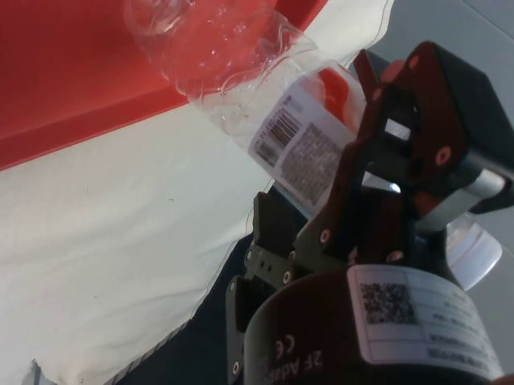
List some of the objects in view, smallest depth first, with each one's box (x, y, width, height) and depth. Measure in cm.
1. red plastic tray: [0, 0, 327, 170], 27.5 cm
2. white cloth: [0, 0, 392, 385], 49.7 cm

